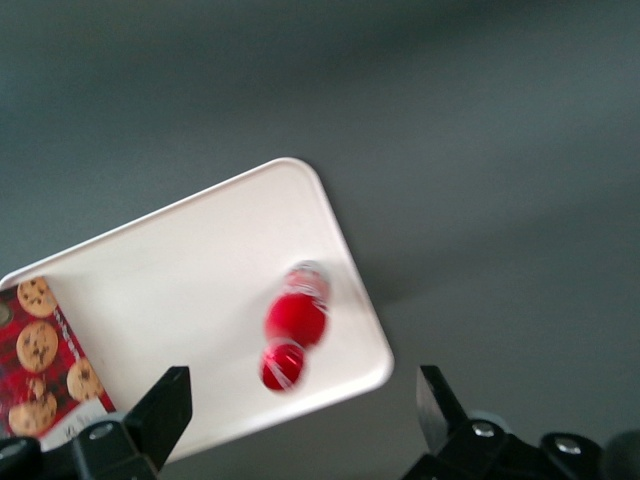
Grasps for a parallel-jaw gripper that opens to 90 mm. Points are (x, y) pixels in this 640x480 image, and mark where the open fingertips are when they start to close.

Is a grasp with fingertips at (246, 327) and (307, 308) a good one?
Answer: No

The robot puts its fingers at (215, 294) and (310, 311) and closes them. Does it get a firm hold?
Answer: No

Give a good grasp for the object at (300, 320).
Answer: [[254, 331], [325, 346]]

